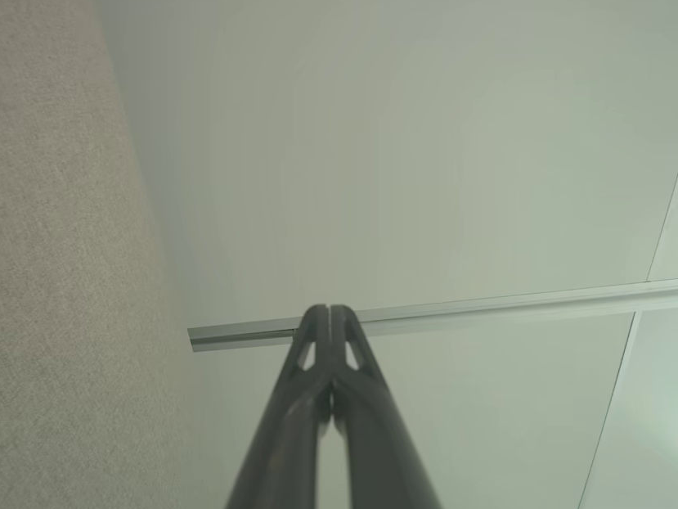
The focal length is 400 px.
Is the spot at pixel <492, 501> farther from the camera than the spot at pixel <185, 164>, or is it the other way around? The spot at pixel <492, 501>.
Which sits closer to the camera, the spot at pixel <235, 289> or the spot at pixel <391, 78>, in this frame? The spot at pixel <391, 78>.
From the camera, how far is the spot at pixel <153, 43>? 62.5 cm.
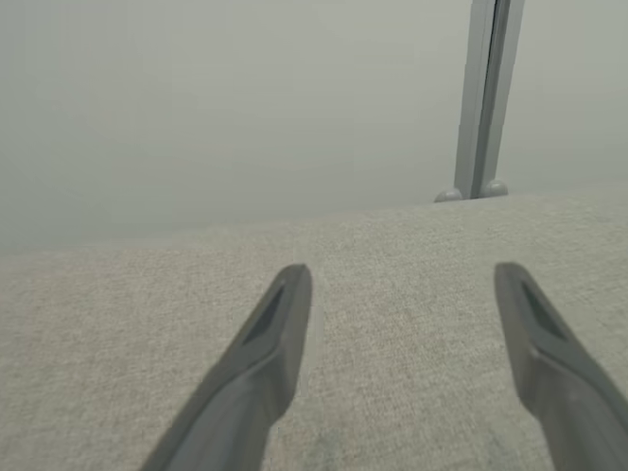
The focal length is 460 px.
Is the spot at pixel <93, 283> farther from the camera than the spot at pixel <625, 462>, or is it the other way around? The spot at pixel <93, 283>.
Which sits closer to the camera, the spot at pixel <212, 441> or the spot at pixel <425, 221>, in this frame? The spot at pixel <212, 441>.
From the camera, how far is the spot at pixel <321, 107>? 52.3 cm.
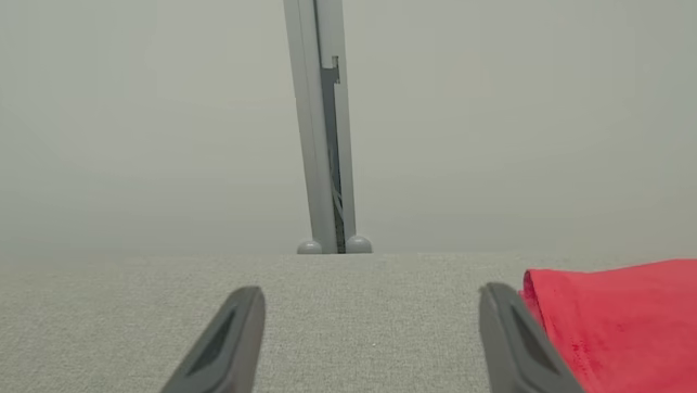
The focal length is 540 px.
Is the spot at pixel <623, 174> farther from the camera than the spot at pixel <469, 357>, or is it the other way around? The spot at pixel <623, 174>.
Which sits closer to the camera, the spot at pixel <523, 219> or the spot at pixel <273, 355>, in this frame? The spot at pixel <273, 355>.
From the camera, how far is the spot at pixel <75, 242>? 84.1 cm.
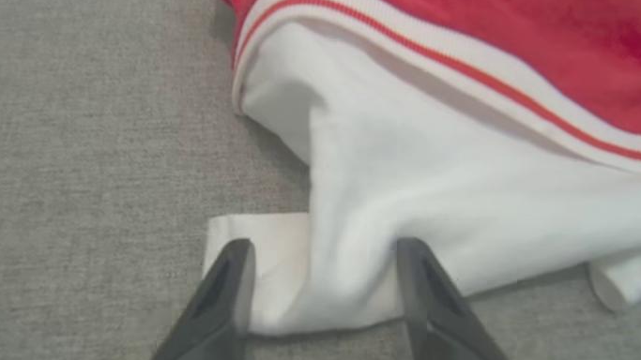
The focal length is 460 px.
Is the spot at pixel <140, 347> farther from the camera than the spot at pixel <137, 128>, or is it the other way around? The spot at pixel <137, 128>.
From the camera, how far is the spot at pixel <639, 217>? 11.1 cm.
